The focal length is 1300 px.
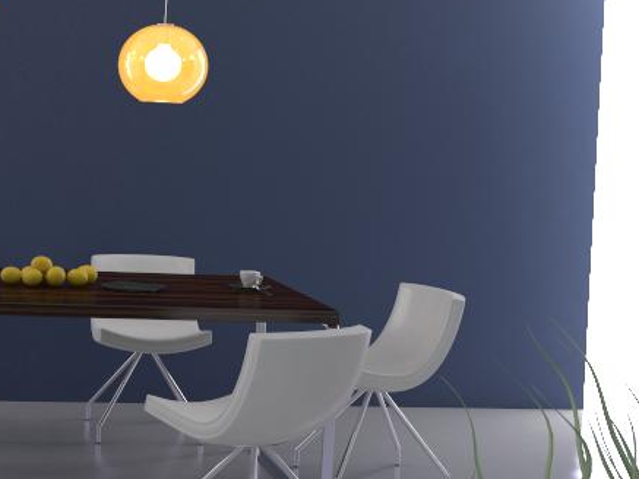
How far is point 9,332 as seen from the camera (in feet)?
21.4

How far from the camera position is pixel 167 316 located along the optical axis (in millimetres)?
4616

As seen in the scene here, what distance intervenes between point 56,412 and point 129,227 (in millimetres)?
1009

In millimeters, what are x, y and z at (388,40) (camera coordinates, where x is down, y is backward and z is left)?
(-1064, -6940, -365)

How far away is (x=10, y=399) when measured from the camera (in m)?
6.55

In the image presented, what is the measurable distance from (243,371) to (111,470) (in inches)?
62.2

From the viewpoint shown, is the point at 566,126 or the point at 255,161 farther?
the point at 566,126

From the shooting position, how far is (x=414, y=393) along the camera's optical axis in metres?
7.15

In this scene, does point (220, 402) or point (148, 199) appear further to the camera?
point (148, 199)

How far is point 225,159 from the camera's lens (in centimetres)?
675

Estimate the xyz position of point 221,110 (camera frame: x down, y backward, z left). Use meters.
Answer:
(-0.67, -6.72, 0.51)

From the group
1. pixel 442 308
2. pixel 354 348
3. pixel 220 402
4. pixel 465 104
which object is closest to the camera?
pixel 354 348

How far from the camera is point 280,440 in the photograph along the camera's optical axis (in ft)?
13.8

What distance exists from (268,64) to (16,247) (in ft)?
5.30

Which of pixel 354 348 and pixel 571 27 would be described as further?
pixel 571 27

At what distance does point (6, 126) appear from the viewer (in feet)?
21.1

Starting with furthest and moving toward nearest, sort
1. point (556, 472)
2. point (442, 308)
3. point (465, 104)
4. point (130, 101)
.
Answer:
point (465, 104) > point (130, 101) > point (556, 472) > point (442, 308)

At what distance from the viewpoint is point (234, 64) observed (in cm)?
672

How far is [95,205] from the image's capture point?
6583 millimetres

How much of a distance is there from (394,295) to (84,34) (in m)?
2.16

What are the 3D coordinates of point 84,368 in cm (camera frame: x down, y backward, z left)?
(67, -664, 121)

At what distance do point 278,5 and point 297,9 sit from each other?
11 centimetres

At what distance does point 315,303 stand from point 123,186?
195 cm
